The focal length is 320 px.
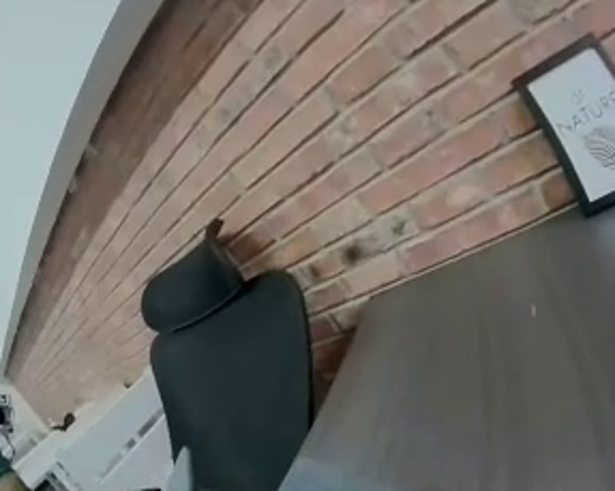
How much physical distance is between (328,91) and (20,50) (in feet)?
2.20

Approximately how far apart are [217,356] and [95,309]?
755 millimetres

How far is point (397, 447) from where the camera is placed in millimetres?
274

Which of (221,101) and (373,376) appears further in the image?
(221,101)

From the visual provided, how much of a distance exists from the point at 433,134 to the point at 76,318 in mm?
1381

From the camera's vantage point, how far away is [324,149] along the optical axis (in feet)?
1.96

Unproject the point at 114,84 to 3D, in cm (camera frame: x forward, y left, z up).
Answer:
(61.2, 37.6, 37.4)

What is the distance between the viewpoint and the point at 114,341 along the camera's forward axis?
41.91 inches

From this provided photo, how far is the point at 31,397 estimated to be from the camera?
2.10 m

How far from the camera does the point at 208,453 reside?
0.57 metres

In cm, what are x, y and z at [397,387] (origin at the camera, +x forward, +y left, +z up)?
(36.0, -10.9, -15.1)

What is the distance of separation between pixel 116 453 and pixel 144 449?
0.268 feet

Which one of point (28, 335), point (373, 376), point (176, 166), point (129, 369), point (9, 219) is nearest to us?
point (373, 376)

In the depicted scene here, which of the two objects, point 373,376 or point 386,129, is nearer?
point 373,376

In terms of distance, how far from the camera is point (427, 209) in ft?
1.90

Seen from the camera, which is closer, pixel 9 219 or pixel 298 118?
pixel 298 118

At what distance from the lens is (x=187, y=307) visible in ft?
2.13

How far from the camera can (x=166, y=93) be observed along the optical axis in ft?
2.10

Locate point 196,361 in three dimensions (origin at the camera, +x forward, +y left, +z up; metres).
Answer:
(0.641, 0.231, -0.247)

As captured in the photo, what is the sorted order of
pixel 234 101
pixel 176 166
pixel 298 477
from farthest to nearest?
pixel 176 166 > pixel 234 101 > pixel 298 477

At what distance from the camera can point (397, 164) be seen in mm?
571

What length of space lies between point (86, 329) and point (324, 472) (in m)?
1.27

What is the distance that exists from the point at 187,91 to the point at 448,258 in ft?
1.88
